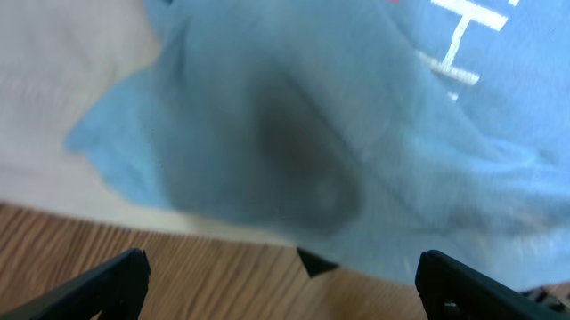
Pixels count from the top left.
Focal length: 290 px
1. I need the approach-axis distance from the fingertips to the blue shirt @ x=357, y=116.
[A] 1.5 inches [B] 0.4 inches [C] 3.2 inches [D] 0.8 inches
[C] 3.2 inches
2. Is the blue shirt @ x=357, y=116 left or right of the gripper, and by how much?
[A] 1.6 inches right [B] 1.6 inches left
[A] 1.6 inches right
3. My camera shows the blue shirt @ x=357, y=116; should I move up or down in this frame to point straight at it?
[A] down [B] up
[B] up
